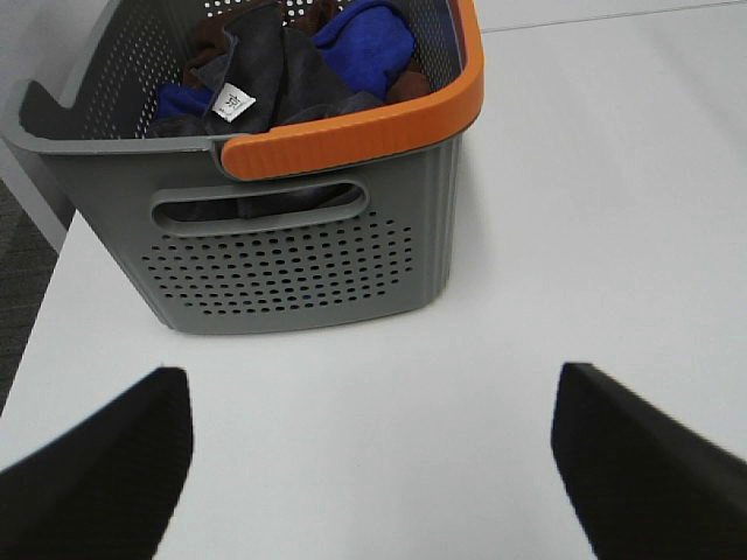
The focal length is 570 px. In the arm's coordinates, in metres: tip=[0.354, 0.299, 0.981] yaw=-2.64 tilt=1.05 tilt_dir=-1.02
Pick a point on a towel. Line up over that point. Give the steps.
Towel: at (266, 64)
Going straight down, the gripper lands: below the image
Error right in the image: about -0.094 m
Error up in the image: about 0.365 m
Image right, in the arm's axes = (cos(yaw), sin(yaw)) = (cos(-2.64), sin(-2.64)) = (-0.877, -0.481)
Image up, in the arm's axes = (-sin(yaw), cos(yaw)) = (0.481, -0.877)
Move = error right * image right + error up * image up = -0.094 * (-0.877, -0.481) + 0.365 * (0.481, -0.877) = (0.258, -0.275) m
Goal = tip + move = (0.354, 0.299) + (0.258, -0.275) = (0.612, 0.024) m
Distance to move = sqrt(0.258^2 + (-0.275)^2) = 0.377 m
Already lined up (within 0.02 m)? 0.377 >= 0.02, so no
